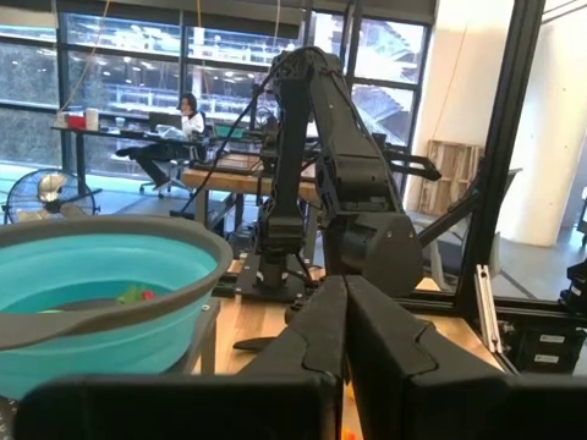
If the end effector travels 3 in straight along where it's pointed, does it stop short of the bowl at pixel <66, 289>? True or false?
True
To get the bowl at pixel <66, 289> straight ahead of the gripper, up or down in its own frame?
Down
